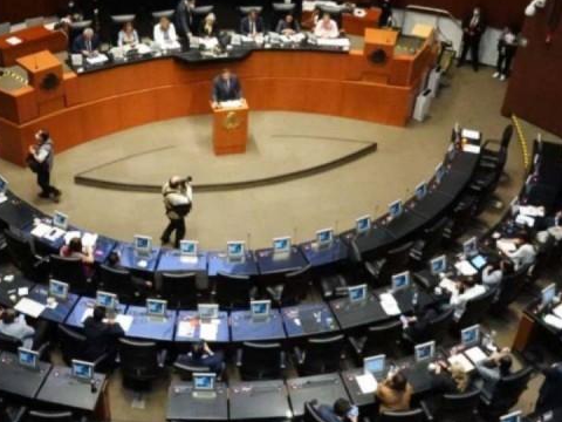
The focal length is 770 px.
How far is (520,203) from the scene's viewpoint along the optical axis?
515 inches

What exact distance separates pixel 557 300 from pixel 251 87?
316 inches

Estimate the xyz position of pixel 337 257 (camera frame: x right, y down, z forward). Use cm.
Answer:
(86, 70, 1176)

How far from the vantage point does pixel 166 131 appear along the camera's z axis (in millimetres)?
15757

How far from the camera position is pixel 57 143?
1482cm

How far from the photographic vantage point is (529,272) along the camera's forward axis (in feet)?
37.9

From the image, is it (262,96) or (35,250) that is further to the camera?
(262,96)

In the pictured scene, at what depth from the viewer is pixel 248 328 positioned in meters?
10.4

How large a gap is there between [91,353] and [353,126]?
27.4 ft

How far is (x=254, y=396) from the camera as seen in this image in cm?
943

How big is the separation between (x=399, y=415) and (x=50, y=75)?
357 inches

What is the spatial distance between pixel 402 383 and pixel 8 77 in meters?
9.67

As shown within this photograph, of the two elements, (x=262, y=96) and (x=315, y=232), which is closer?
(x=315, y=232)

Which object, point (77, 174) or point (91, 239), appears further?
point (77, 174)

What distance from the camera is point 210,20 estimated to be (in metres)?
15.9

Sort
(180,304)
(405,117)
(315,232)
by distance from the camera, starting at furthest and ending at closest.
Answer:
(405,117), (315,232), (180,304)

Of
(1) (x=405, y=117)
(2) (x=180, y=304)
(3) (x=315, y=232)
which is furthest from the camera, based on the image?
(1) (x=405, y=117)

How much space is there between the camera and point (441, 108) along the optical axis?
670 inches

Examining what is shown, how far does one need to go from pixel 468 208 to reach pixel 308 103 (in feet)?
16.8

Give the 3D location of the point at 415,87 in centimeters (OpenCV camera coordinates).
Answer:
(283, -262, 1630)

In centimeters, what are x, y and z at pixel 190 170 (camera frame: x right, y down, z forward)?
(-175, -78, 1468)

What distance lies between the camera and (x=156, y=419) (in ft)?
33.0

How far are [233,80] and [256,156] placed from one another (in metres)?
1.57
